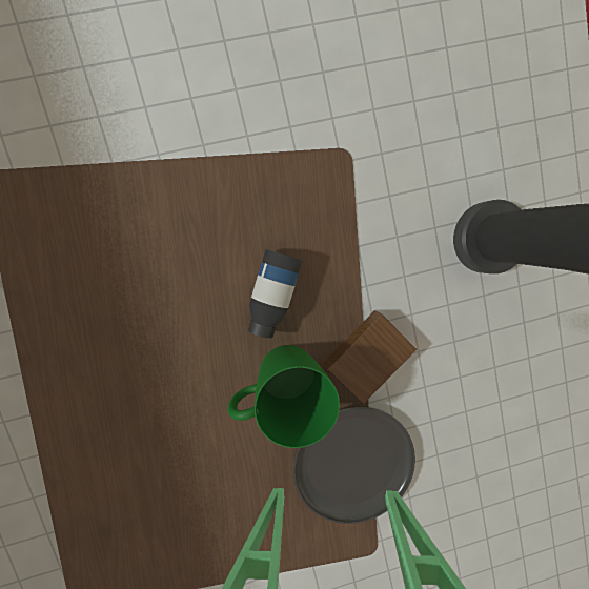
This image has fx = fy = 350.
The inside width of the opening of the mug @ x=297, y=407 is 80 millimeters.
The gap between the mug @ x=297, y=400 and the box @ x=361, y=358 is 9 millimeters.
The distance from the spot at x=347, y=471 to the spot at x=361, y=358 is 163 millimeters.
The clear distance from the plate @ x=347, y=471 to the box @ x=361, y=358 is 10 millimeters.
